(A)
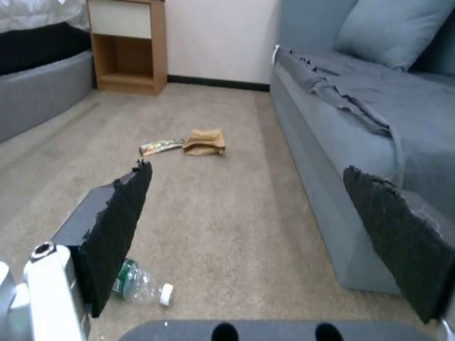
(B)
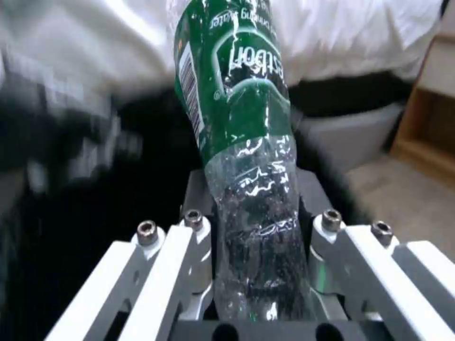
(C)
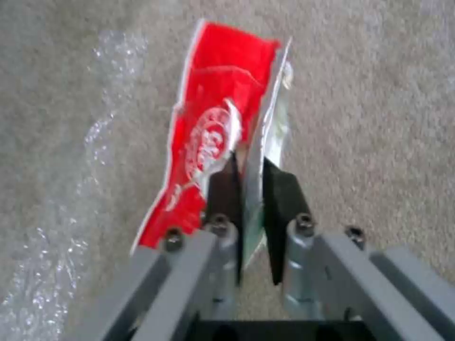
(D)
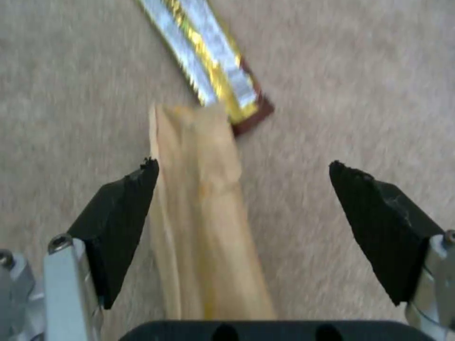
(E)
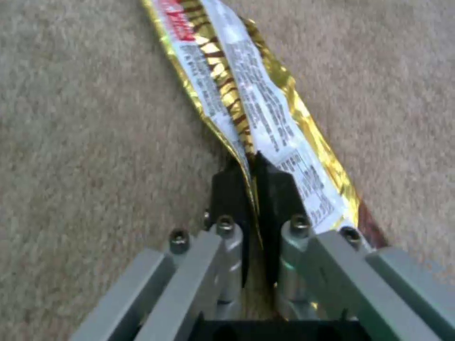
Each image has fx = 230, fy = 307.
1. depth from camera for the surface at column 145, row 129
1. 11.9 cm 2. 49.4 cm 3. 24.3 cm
1.
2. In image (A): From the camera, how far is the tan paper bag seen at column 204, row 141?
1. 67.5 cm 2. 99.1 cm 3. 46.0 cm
2.
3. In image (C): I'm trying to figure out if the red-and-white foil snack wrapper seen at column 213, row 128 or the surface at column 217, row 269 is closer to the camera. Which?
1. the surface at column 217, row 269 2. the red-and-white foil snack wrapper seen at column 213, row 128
1.
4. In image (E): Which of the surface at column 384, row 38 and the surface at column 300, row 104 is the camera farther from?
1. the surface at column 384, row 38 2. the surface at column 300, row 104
1.
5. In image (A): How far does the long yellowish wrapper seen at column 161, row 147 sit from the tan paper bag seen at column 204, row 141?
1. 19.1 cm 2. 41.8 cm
1.
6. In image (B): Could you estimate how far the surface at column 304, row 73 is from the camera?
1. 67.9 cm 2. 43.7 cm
1.
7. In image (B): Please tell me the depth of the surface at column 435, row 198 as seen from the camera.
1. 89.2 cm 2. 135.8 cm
1.
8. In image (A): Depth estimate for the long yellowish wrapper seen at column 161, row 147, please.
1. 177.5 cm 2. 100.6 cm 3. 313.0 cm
2.
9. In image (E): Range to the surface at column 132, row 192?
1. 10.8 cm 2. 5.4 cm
1.
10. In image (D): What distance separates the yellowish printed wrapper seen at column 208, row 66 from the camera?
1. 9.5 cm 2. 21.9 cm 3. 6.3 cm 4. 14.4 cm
2.
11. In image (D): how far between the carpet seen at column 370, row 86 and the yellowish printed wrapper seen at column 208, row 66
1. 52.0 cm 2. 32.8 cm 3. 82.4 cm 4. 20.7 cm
4.
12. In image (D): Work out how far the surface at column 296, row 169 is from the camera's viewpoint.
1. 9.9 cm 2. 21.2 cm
2.
